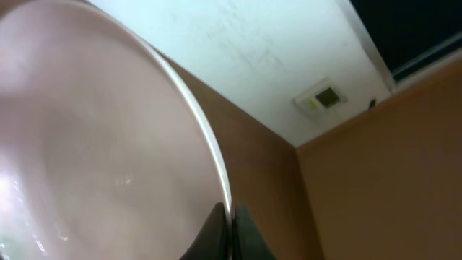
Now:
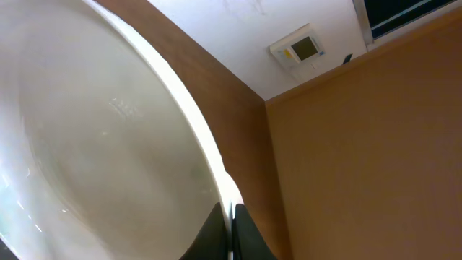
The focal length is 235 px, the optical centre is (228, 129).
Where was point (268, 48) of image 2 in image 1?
[294, 99]
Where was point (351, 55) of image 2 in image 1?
[375, 100]
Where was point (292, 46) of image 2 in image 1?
[316, 97]
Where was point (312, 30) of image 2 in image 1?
[333, 81]
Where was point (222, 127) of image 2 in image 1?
[255, 175]
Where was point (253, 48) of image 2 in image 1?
[279, 101]
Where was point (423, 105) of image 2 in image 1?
out of view
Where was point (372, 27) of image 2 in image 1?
[392, 73]
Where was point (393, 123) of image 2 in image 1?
[431, 164]
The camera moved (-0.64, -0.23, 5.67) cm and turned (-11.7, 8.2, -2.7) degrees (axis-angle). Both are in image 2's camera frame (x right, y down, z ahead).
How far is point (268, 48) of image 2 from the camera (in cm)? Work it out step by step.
Match in image 1: (294, 99)
Lens distortion: small
Corrected for the turn = (294, 99) rotated by (11.7, -8.2, 2.7) degrees = (263, 52)
Parallax in x = 263 - 268 = -5 px, too small to triangulate
Depth by eye: about 66.6 cm
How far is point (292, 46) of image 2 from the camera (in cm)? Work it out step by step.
Match in image 1: (316, 97)
Lens distortion: small
Corrected for the turn = (316, 97) rotated by (11.7, -8.2, 2.7) degrees = (285, 52)
Parallax in x = 285 - 292 = -7 px, too small to triangulate
Depth by eye: about 66.0 cm
